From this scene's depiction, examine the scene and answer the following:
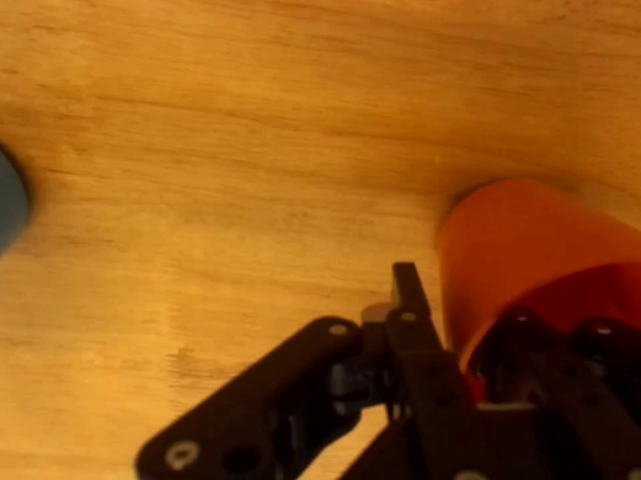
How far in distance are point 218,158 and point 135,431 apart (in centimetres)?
15.5

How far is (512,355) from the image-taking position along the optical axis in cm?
11.5

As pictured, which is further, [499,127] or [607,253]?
[499,127]

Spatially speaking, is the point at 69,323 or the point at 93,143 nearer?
the point at 93,143

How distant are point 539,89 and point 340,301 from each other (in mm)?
114

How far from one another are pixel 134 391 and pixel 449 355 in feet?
0.619

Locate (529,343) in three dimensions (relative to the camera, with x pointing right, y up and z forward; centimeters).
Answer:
(4.9, -2.4, 11.2)

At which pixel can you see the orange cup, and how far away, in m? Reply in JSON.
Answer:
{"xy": [513, 233], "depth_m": 0.147}

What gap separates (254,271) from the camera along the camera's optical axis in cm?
20.8

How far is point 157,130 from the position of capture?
0.598 feet

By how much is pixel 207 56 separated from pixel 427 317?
0.376 ft

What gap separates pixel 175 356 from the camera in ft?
0.757

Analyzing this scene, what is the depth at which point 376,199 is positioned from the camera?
190mm

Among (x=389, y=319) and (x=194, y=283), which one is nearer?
(x=389, y=319)

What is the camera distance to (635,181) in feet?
0.596

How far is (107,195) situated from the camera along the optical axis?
0.639 feet

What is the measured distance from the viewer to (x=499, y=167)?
182 millimetres

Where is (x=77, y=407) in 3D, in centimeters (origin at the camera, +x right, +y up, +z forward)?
(-11.8, -8.2, 24.7)
